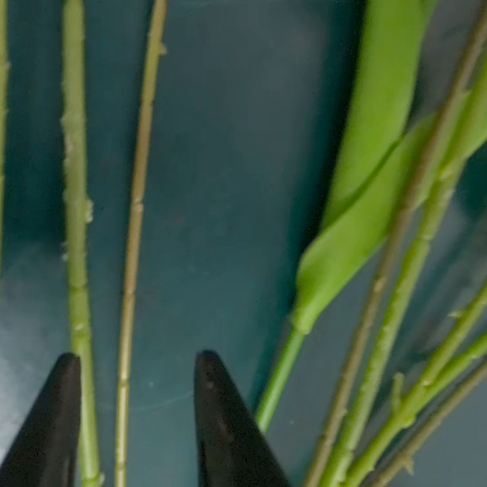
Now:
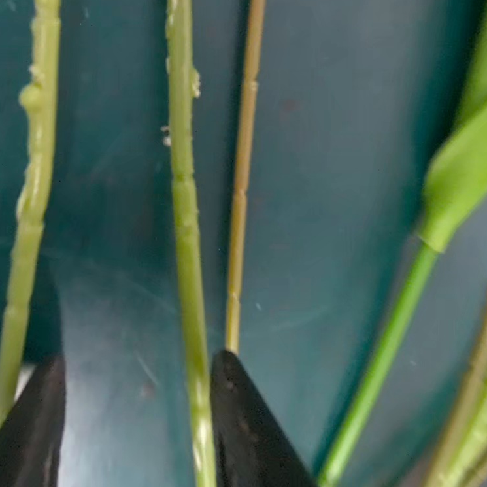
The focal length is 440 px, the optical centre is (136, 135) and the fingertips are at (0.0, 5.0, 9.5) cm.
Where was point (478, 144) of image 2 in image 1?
[334, 249]
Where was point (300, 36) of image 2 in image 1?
[182, 164]
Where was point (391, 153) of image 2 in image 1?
[267, 251]
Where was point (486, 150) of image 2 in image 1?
[340, 253]
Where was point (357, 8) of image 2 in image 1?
[234, 137]
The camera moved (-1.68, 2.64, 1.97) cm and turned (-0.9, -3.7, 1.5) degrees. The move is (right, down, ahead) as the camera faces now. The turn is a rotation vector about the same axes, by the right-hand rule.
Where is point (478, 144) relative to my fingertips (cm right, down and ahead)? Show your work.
In image 1: (334, 249)
Lens distortion: small
Without the rotation = (334, 249) rotated by (0.9, 3.7, -1.5) degrees = (371, 239)
Disparity in x = 371 - 478 = -107 px
Pixels from centre = 371 - 136 = 235 px
Depth = (focal length * move right - pixels from centre * move ahead) / disparity = (440 * (-1.68) - 235 * 1.97) / (-107) = (-739.2 - 462.95) / (-107) = -1202.15 / (-107) = 11.2 cm
Right of the camera = (x - centre x) * depth / focal length = (478 - 136) * 11.2 / 440 = 8.7 cm
Down from the camera = (y - centre y) * depth / focal length = (144 - 135) * 11.2 / 440 = 0.2 cm
Offset = (right, down, depth) - fingertips = (8.7, 0.2, 11.2) - (0.0, 5.0, 9.5) = (8.7, -4.8, 1.7) cm
Between the fingers? no
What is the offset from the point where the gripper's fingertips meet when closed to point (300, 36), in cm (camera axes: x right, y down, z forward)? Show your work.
In image 1: (182, 164)
Lens distortion: small
Without the rotation = (182, 164) rotated by (0.9, 3.7, -1.5) degrees = (212, 156)
Disparity in y = 156 - 36 = 120 px
Pixels from centre = 156 - 135 = 21 px
Depth = (focal length * move down - pixels from centre * move ahead) / disparity = (440 * 2.64 - 21 * 1.97) / 120 = (1161.6 - 41.37) / 120 = 1120.23 / 120 = 9.3 cm
Right of the camera = (x - centre x) * depth / focal length = (300 - 136) * 9.3 / 440 = 3.5 cm
Down from the camera = (y - centre y) * depth / focal length = (36 - 135) * 9.3 / 440 = -2.1 cm
Offset = (right, down, depth) - fingertips = (3.5, -2.1, 9.3) - (0.0, 5.0, 9.5) = (3.5, -7.1, -0.2) cm
Between the fingers? no
